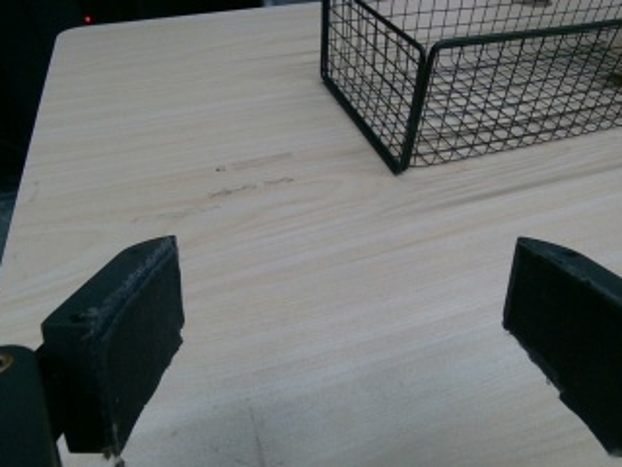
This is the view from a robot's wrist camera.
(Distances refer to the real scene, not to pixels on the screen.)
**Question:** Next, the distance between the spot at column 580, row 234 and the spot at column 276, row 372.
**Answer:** 18.3 centimetres

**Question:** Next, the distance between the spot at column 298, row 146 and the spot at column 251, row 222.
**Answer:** 8.0 centimetres

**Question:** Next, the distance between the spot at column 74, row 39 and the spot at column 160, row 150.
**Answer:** 24.9 centimetres

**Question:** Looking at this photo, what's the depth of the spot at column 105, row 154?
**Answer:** 29.0 centimetres

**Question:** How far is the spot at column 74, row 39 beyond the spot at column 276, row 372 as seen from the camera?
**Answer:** 25.8 centimetres

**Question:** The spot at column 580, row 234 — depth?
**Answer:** 23.4 centimetres

